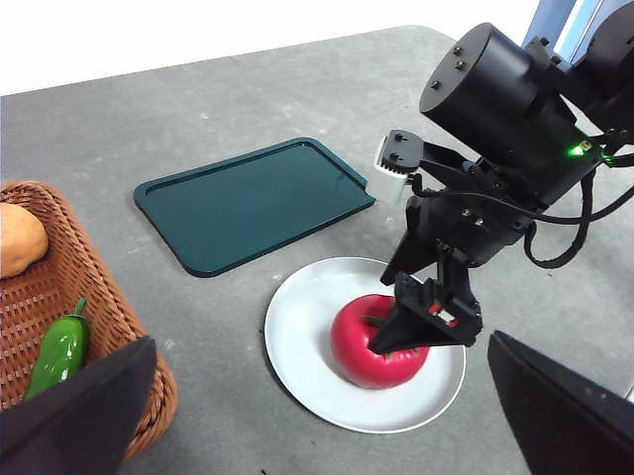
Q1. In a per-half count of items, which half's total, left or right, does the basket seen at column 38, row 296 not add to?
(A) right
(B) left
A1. A

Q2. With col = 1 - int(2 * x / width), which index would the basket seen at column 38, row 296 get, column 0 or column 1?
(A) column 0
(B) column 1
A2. B

